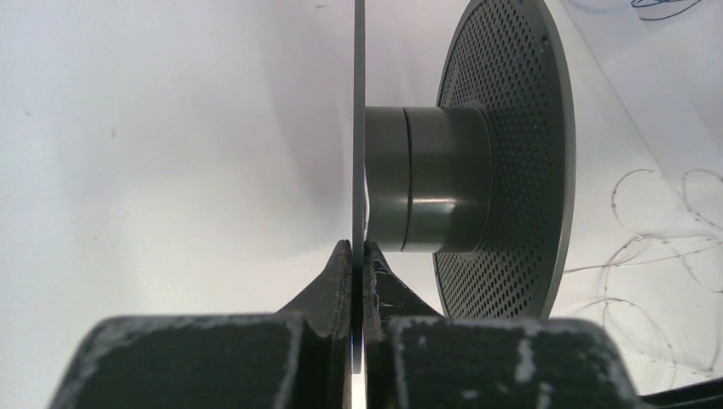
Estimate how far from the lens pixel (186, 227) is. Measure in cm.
approximately 31.6 cm

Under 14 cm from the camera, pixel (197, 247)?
nope

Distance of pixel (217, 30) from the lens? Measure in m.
approximately 0.337 m

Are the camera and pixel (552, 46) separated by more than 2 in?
yep

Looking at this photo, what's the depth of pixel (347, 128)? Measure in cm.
approximately 34.0 cm

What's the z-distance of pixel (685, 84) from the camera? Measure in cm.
approximately 37.9 cm

